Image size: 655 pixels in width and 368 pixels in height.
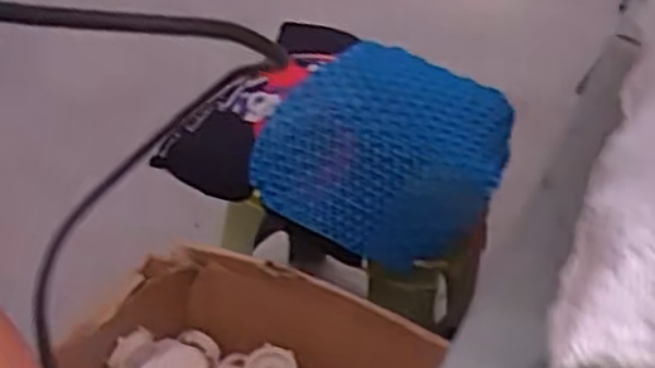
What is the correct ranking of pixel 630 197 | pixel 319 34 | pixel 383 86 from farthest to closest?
pixel 319 34
pixel 383 86
pixel 630 197

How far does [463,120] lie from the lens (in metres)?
1.111

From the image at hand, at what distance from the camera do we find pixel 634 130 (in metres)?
0.464

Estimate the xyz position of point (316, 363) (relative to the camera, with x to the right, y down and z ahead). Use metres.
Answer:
(-0.013, 0.214, 1.031)

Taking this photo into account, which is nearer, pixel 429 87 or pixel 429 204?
pixel 429 204

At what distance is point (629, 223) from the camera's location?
0.425 meters

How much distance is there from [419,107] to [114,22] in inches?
35.53

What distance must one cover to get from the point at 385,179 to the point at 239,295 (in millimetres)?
225

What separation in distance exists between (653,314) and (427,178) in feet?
1.996

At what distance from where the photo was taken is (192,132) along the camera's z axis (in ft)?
3.700

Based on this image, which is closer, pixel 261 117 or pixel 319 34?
pixel 261 117

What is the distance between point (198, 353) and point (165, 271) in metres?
0.108

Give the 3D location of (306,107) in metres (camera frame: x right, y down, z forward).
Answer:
(-0.026, -0.094, 1.060)

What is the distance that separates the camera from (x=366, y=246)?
102.4 centimetres

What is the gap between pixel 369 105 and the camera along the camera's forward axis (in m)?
1.081

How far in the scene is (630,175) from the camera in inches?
17.98

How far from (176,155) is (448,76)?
388 millimetres

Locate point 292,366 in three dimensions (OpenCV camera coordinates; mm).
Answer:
(-42, 218, 1036)

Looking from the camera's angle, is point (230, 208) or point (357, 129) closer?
point (357, 129)

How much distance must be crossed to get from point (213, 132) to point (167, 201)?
441mm

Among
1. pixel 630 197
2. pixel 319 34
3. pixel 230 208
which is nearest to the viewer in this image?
pixel 630 197

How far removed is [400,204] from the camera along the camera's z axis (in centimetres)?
100.9

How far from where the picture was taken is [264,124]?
1.073m
